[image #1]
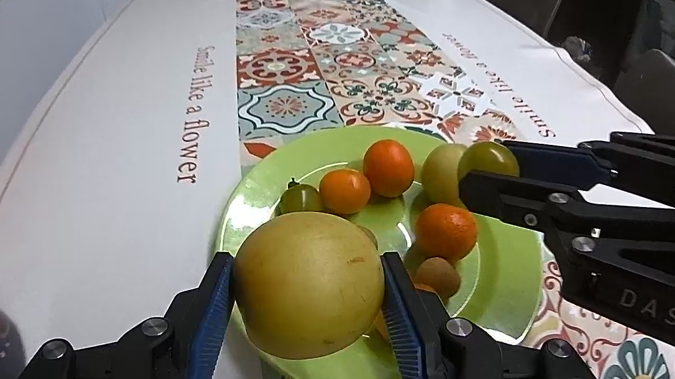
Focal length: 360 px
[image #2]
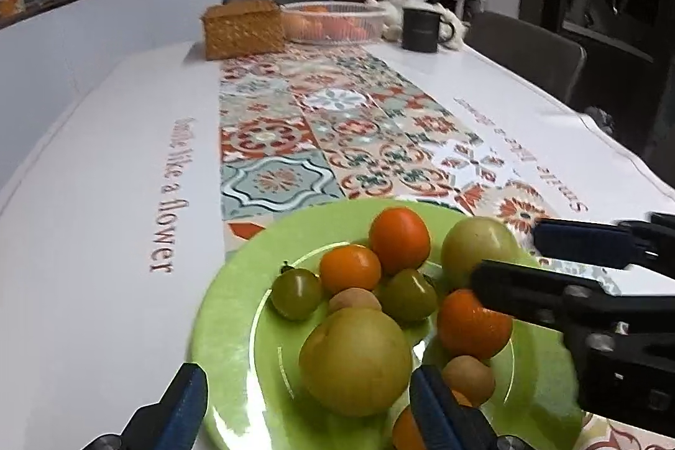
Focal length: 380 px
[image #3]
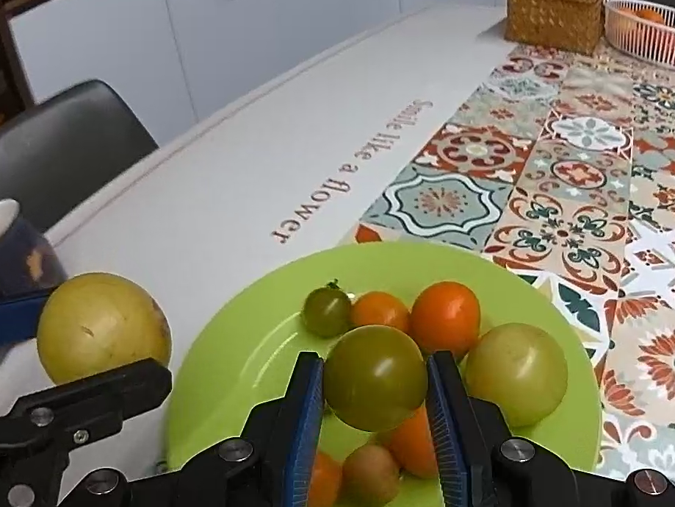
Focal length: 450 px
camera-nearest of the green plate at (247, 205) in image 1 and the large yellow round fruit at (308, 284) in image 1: The large yellow round fruit.
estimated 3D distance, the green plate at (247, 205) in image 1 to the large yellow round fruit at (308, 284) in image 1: 151 mm.
